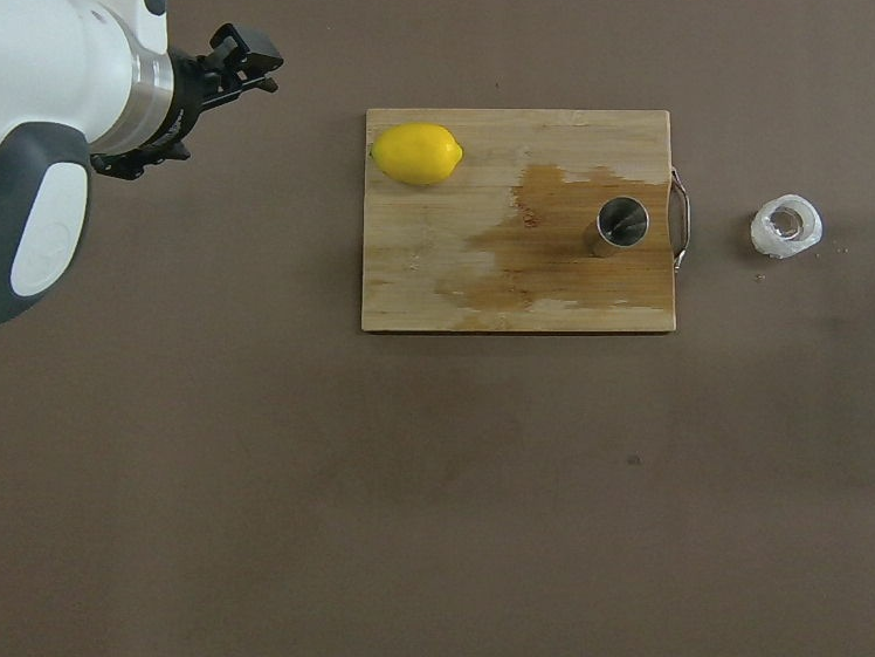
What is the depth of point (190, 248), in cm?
87.3
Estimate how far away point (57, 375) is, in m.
0.850
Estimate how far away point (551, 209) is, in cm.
86.5
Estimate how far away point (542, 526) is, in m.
0.844
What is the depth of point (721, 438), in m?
0.853
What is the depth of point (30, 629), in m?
0.812
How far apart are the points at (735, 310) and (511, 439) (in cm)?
28.0
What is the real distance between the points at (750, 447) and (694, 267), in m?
0.200
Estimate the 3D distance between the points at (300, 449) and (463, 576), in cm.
21.6
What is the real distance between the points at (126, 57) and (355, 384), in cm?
48.2
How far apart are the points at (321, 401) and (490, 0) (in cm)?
48.7
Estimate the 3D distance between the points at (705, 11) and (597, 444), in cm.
50.4
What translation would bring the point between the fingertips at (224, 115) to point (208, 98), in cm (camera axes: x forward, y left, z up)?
-8.7, -1.8, -0.1
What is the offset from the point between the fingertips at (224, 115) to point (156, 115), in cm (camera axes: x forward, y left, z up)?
-18.1, -1.9, -2.7
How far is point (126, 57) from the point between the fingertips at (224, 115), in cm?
22.4
